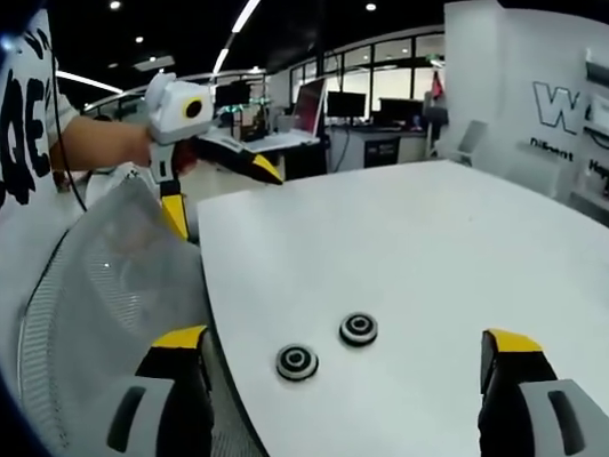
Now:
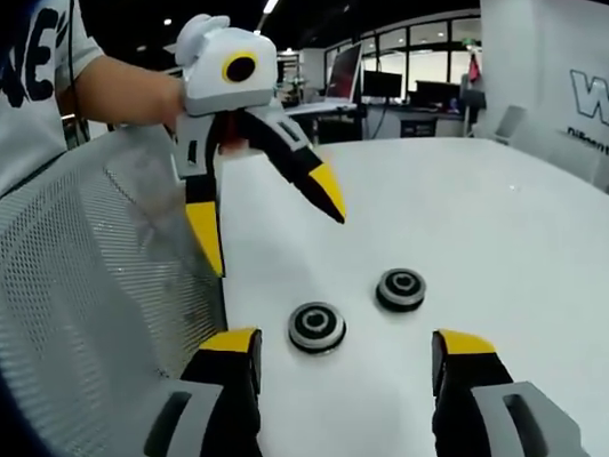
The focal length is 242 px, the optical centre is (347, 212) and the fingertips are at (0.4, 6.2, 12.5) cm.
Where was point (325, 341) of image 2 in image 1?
[304, 372]
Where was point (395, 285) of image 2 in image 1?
[353, 327]
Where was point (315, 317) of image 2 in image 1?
[295, 355]
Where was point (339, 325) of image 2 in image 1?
[313, 360]
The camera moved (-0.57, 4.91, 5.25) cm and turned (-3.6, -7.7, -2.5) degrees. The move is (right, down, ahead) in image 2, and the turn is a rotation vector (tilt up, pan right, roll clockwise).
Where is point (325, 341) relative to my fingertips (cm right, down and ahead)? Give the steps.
Same point in image 1: (304, 372)
Lens distortion: too large to triangulate
Estimated depth ≈ 15.1 cm
Right of the camera ≈ -1.5 cm
Down from the camera ≈ 9.0 cm
Offset = (right, down, depth) − fingertips = (-1.5, 9.0, 15.1) − (0.4, 6.2, 12.5) = (-1.9, 2.8, 2.6) cm
Between the fingers? no
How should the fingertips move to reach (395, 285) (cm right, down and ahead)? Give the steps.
Same point in image 1: (353, 327)
Lens distortion: too large to triangulate
Estimated depth ≈ 19.5 cm
Right of the camera ≈ 4.1 cm
Down from the camera ≈ 6.1 cm
Offset = (right, down, depth) − fingertips = (4.1, 6.1, 19.5) − (0.4, 6.2, 12.5) = (3.7, -0.1, 7.0) cm
Between the fingers? no
